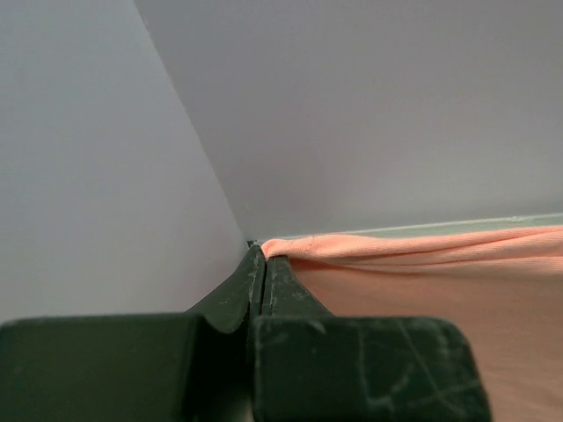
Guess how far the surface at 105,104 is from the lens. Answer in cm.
41.3
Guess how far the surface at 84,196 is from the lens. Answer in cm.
36.8
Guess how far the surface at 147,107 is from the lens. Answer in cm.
50.1
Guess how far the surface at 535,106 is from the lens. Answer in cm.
56.1
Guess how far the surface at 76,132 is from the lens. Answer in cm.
36.5
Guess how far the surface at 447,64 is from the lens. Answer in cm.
52.4
